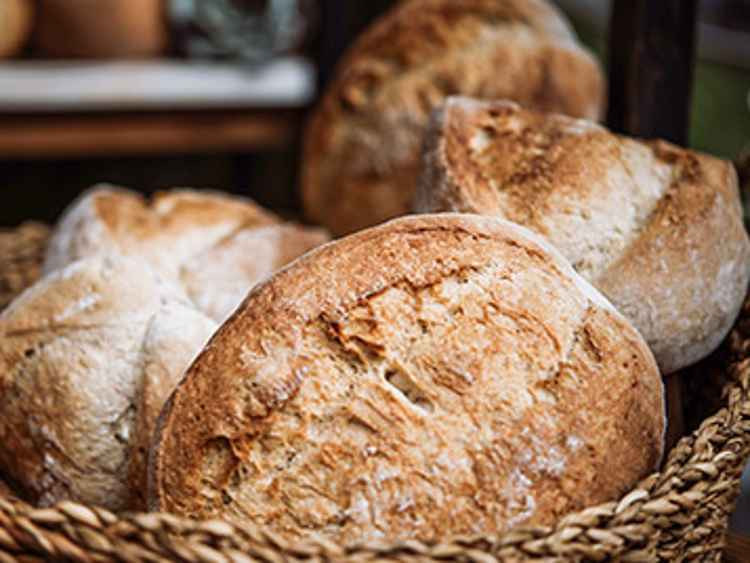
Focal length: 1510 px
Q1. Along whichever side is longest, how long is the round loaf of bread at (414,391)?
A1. ~8.7 inches

